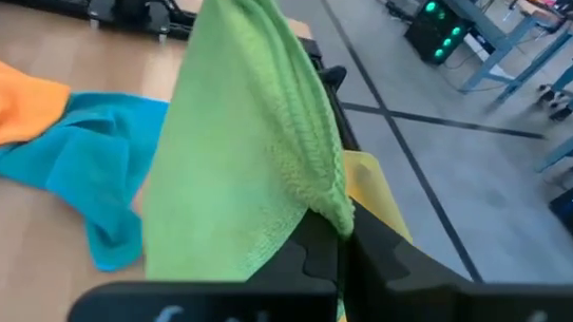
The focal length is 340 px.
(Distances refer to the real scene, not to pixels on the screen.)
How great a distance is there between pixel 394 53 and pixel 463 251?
6.623ft

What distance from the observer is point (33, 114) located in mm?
389

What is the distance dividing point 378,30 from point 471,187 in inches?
74.19

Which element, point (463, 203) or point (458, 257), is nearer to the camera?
point (458, 257)

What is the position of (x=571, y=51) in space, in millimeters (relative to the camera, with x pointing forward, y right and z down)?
(3664, 3132, -1206)

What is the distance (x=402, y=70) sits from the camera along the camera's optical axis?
3.067 metres

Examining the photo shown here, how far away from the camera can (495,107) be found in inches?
132.42

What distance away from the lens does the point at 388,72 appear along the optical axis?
9.637 ft

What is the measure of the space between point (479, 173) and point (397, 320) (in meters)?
2.824

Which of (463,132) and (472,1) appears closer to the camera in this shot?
(463,132)

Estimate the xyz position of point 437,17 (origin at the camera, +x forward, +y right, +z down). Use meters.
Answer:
(3.223, 1.441, -1.371)

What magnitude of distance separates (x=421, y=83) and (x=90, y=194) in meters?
3.125

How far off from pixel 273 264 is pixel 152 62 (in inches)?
22.34

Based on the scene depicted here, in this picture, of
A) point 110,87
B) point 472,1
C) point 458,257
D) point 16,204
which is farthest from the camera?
point 472,1

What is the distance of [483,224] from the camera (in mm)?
2159

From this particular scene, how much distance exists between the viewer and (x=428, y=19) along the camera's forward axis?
10.826ft

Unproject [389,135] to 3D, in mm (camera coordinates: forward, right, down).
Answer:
(2361, 714, -175)

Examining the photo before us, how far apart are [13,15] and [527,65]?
172.61 inches

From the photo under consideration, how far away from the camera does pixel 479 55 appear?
346.1cm

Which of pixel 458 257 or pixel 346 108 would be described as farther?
pixel 346 108

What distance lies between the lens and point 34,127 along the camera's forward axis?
38.2 cm

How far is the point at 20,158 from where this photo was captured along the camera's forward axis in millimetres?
365

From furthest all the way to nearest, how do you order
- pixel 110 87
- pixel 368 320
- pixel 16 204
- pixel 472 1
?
pixel 472 1 → pixel 110 87 → pixel 16 204 → pixel 368 320
